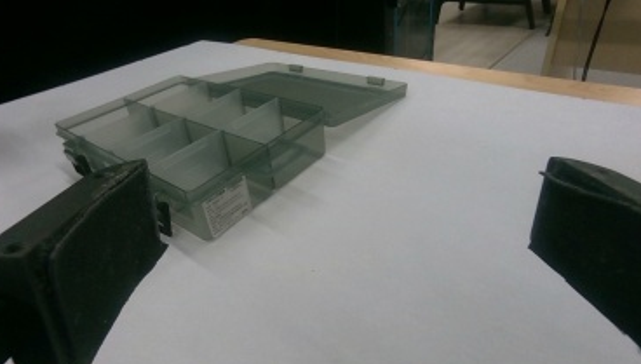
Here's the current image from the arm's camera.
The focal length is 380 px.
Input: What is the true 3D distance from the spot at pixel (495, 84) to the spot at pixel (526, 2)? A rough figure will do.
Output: 294 cm
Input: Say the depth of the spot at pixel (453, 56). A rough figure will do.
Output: 220 cm
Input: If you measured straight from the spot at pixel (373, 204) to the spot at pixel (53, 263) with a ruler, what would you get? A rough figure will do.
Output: 21 cm
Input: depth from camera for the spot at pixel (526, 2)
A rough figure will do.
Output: 272 cm
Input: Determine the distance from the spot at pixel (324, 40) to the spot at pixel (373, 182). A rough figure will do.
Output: 125 cm
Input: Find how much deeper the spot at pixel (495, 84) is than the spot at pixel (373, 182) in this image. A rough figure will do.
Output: 11 cm
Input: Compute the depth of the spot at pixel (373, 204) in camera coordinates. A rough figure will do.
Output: 25 cm
